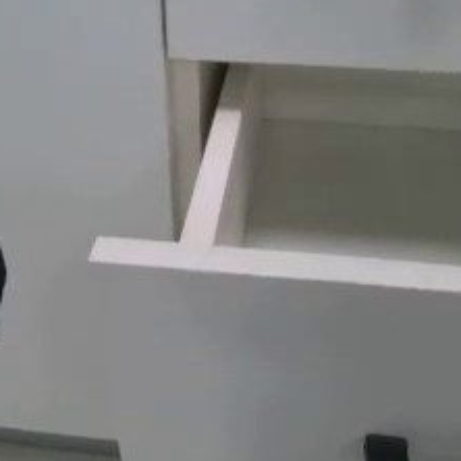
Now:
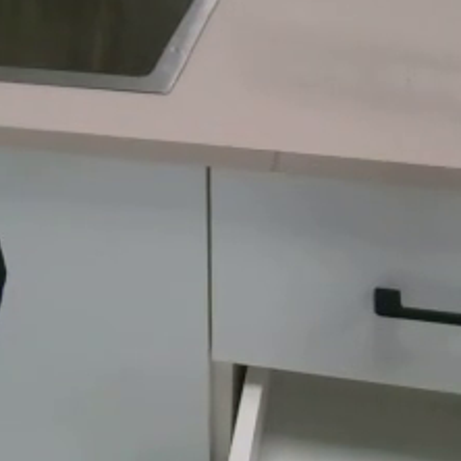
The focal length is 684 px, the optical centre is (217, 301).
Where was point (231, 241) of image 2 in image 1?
out of view
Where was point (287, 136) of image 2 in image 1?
out of view
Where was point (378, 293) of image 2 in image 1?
out of view
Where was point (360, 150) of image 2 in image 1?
out of view
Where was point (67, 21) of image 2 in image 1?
out of view
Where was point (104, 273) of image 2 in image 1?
out of view
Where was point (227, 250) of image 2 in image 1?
out of view
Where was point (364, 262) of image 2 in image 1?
out of view
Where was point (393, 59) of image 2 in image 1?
out of view
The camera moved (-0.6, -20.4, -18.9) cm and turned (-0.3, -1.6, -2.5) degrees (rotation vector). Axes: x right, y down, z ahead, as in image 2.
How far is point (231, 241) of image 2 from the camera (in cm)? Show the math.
Same point in image 1: out of view, so can't triangulate
Estimated depth ≈ 52.2 cm
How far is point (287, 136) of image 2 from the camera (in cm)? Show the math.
Same point in image 1: out of view, so can't triangulate
Estimated depth ≈ 46.1 cm
